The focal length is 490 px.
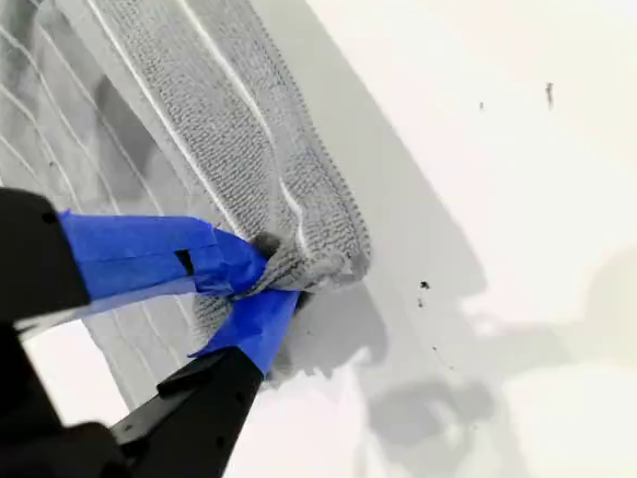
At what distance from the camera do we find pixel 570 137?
0.497 feet

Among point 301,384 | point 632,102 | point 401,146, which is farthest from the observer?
point 301,384

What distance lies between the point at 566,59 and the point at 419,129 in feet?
0.169

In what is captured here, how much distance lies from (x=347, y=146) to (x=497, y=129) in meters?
0.059

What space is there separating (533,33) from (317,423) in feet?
0.637

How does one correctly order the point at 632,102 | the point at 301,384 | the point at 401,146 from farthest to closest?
the point at 301,384, the point at 401,146, the point at 632,102

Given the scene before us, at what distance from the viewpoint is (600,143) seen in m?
0.147

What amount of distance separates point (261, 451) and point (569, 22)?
0.246 metres

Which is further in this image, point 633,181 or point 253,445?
point 253,445

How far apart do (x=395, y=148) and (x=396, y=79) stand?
25mm

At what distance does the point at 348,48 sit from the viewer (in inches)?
7.35

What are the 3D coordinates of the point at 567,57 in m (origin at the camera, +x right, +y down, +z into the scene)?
(0.074, -0.054, 0.145)

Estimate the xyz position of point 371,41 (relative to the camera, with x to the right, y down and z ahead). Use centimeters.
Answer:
(2.0, -7.3, 18.1)

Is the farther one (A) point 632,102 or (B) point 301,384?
(B) point 301,384

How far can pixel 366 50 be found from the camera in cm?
18.3

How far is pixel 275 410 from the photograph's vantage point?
0.858ft

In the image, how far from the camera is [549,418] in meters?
0.181

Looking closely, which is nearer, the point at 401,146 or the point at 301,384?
the point at 401,146

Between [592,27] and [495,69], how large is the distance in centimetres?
2.9

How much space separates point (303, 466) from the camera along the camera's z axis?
0.851 feet

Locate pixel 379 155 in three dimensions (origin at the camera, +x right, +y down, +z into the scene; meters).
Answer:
(0.024, -0.032, 0.191)

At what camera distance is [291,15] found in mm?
197

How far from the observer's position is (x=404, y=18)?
17.1 cm
